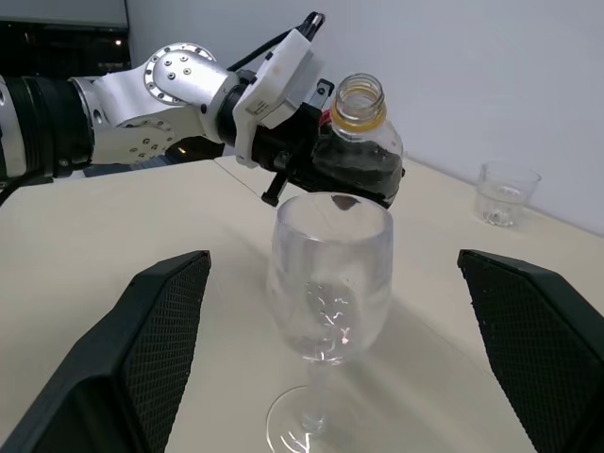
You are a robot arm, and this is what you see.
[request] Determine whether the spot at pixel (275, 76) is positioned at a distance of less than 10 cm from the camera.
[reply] nope
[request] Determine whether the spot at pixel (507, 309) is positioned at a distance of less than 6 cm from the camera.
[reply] nope
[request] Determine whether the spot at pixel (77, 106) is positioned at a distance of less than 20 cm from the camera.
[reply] nope
